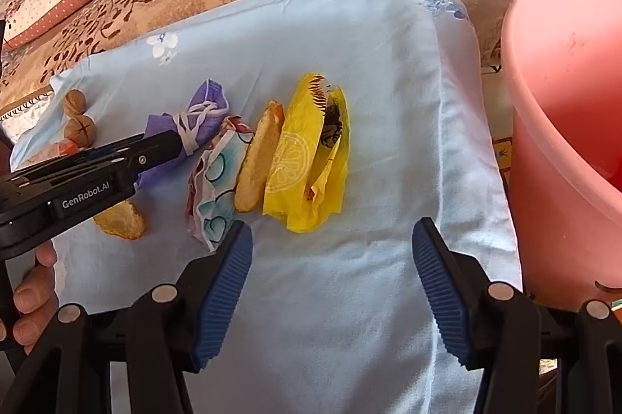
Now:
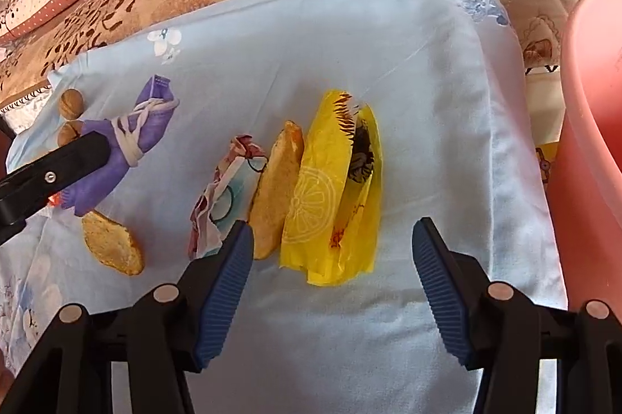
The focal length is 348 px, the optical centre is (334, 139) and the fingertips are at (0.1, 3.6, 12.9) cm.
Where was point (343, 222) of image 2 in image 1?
[316, 173]
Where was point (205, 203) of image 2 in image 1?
[201, 165]
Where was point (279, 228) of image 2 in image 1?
[263, 184]
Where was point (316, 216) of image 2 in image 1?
[294, 170]
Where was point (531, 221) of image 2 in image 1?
[477, 170]
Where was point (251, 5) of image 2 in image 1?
[239, 11]
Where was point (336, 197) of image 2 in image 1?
[310, 155]
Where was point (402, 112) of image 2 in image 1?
[368, 93]
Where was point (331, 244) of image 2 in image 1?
[307, 197]
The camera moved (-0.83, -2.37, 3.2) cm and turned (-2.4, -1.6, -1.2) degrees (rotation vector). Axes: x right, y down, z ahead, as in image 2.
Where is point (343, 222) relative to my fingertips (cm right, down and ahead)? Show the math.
In image 1: (316, 173)
Lens distortion: small
Without the rotation = (316, 173) rotated by (2.4, 1.6, 1.2) degrees = (325, 158)
Parallax in y = 158 - 222 = -64 px
Pixels from centre = 158 - 139 = 19 px
Depth = (focal length * move down - pixels from centre * move ahead) / parallax = (348 * (-2.37) - 19 * 3.2) / (-64) = (-824.76 - 60.8) / (-64) = -885.56 / (-64) = 13.8 cm
Right of the camera = (x - centre x) * depth / focal length = (343 - 334) * 13.8 / 348 = 0.4 cm
Down from the camera = (y - centre y) * depth / focal length = (222 - 139) * 13.8 / 348 = 3.3 cm
From the fingertips = (right, down, depth) - fingertips = (0.4, 3.3, 13.8) - (0.1, 3.6, 12.9) = (0.3, -0.3, 0.9) cm
Between the fingers? maybe
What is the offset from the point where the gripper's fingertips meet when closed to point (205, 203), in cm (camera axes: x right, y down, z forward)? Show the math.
In image 1: (201, 165)
Lens distortion: small
Without the rotation = (201, 165) rotated by (2.4, 1.6, 1.2) degrees = (212, 148)
Parallax in y = 148 - 203 = -55 px
Pixels from centre = 148 - 139 = 9 px
Depth = (focal length * move down - pixels from centre * move ahead) / parallax = (348 * (-2.37) - 9 * 3.2) / (-55) = (-824.76 - 28.8) / (-55) = -853.56 / (-55) = 15.5 cm
Right of the camera: about -6.1 cm
Down from the camera: about 3.0 cm
From the fingertips = (right, down, depth) - fingertips = (-6.1, 3.0, 15.5) - (0.1, 3.6, 12.9) = (-6.2, -0.6, 2.6) cm
Between the fingers? no
